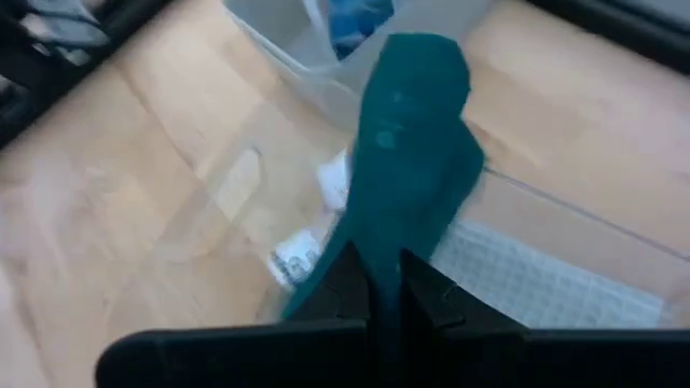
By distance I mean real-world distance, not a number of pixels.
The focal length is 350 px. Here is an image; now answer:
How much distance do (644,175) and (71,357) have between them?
45.0 centimetres

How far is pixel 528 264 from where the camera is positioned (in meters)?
0.223

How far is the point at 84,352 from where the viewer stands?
0.285 m

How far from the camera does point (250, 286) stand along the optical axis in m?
0.267

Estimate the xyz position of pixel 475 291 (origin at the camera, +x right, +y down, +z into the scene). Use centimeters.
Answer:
(8.4, 6.2, 22.5)

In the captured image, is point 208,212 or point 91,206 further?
point 91,206

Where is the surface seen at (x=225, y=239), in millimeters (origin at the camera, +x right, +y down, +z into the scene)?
(-100, 36, 287)

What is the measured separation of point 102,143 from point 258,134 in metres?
0.185

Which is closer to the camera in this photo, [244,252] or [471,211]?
[471,211]

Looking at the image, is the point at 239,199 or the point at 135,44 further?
the point at 135,44

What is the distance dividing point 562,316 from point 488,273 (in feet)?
0.154

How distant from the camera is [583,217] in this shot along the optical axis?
0.224m

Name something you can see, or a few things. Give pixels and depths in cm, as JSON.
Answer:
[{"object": "white cloth", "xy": [539, 285], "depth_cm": 21.7}]

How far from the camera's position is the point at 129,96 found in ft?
1.248

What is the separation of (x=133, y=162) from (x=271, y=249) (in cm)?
18.5

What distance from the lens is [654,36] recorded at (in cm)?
23.6

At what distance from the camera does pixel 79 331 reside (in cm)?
29.3

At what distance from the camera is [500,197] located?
9.50 inches
